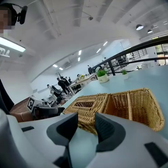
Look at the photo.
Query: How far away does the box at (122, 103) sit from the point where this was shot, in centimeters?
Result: 15.7 centimeters
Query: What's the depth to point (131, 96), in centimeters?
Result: 12.6 centimeters
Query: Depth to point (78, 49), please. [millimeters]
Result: 2399 millimeters
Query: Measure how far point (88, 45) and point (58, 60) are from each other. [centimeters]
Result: 168.7 centimeters
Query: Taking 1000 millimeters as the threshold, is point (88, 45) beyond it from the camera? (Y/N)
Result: Y
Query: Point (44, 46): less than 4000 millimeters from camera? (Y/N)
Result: Y
